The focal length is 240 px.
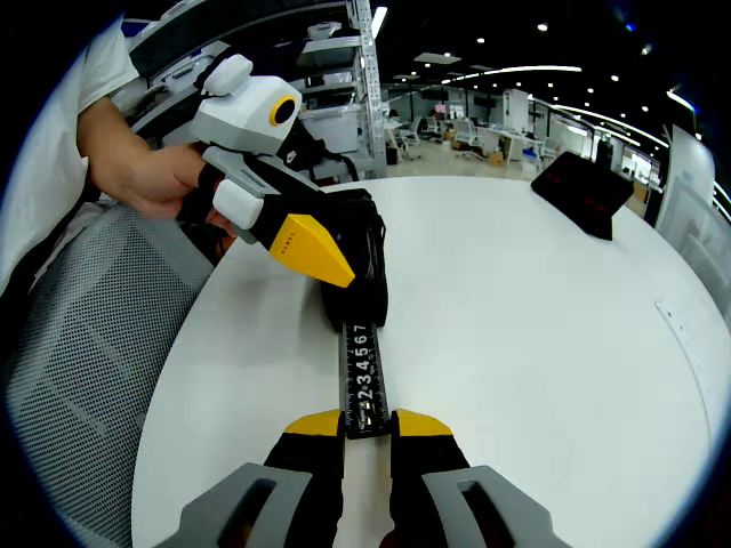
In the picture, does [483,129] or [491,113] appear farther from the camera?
[491,113]

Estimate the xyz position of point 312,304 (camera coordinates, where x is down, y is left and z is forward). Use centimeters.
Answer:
(1.2, 4.9, 20.6)

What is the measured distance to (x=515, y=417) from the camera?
0.114 m

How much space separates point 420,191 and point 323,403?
0.377m

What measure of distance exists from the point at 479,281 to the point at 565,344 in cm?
10.0

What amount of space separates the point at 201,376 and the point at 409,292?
0.624ft

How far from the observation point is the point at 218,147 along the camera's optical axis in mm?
126

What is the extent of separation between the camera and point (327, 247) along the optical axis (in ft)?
0.429

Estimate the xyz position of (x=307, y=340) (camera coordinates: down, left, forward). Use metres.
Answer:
(0.038, 0.046, 0.176)

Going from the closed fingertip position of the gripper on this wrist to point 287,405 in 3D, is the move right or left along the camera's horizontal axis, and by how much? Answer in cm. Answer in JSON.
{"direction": "left", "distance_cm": 5.6}

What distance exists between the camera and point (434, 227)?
289 millimetres

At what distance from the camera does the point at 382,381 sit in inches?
4.89

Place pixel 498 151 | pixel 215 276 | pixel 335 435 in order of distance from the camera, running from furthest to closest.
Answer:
1. pixel 498 151
2. pixel 215 276
3. pixel 335 435

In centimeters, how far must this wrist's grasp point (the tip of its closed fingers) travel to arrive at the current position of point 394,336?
5.7

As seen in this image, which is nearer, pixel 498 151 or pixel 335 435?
pixel 335 435

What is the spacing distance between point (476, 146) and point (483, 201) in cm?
446.8

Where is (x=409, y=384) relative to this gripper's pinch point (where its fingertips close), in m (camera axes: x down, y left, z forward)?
(-0.002, -0.022, 0.018)

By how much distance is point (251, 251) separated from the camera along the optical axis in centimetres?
29.2

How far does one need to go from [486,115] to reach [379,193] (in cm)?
580.3

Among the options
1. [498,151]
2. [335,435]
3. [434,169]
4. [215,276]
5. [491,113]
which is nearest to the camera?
[335,435]

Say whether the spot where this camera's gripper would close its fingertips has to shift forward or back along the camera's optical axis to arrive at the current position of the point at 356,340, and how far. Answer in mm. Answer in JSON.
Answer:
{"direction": "forward", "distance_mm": 30}

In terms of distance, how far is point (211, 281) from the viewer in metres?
0.251

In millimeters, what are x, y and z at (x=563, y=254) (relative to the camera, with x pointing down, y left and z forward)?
(-45, -246, 230)

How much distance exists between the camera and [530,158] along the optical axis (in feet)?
10.743

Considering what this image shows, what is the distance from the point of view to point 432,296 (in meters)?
0.200

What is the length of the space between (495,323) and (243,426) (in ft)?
0.642

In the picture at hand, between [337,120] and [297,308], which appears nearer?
[297,308]
